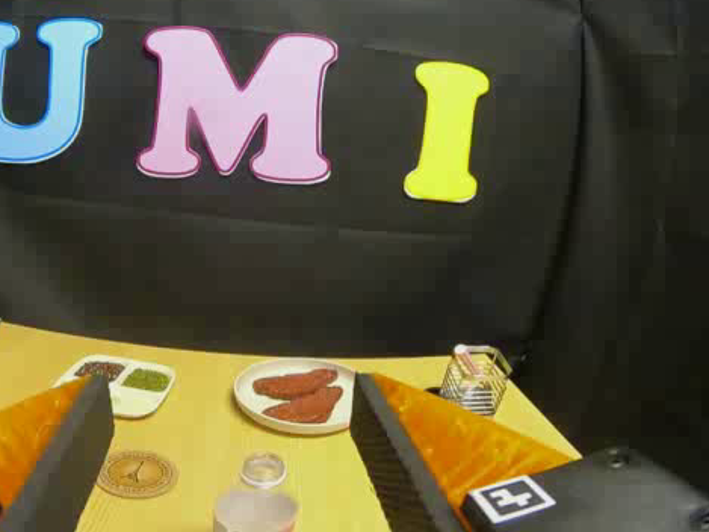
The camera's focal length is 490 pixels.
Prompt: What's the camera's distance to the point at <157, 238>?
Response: That's 32.7 inches.

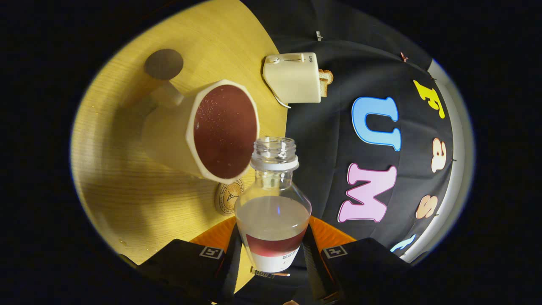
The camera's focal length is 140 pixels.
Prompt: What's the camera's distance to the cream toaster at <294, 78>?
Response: That's 12.3 inches.

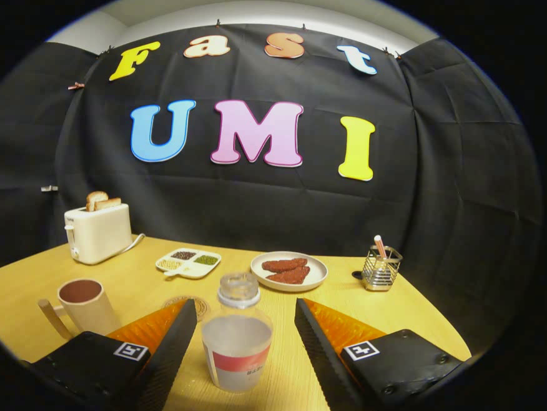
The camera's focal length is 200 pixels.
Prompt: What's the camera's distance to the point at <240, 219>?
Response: That's 29.5 inches.

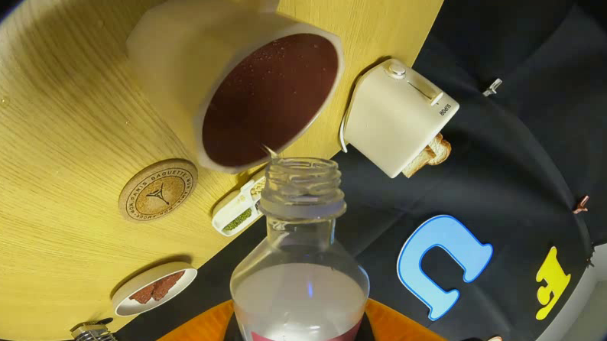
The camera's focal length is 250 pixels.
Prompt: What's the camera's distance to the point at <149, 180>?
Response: That's 8.2 inches.

